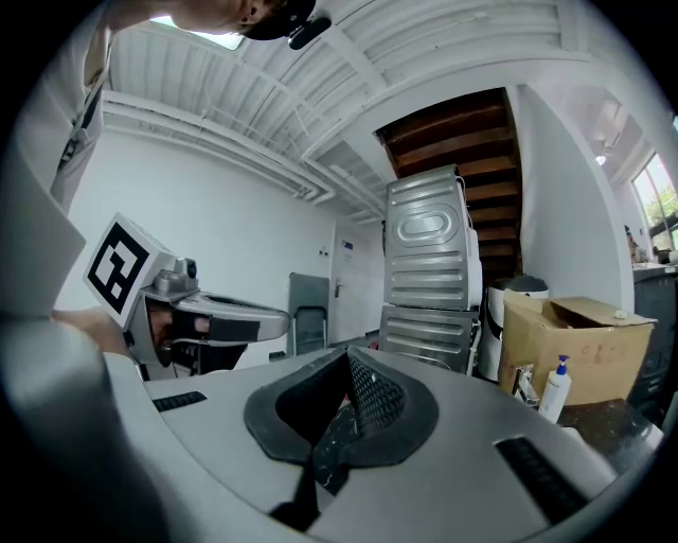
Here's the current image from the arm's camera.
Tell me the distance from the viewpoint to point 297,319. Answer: 1.82 m
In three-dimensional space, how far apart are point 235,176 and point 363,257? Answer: 2.52 m
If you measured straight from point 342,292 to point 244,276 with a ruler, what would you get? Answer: 1.59 m
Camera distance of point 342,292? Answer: 2.72 m
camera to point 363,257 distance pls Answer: 3.21 m
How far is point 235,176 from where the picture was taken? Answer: 1.48 m
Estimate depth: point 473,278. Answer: 0.65 m
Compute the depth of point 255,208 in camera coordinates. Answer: 1.68 m
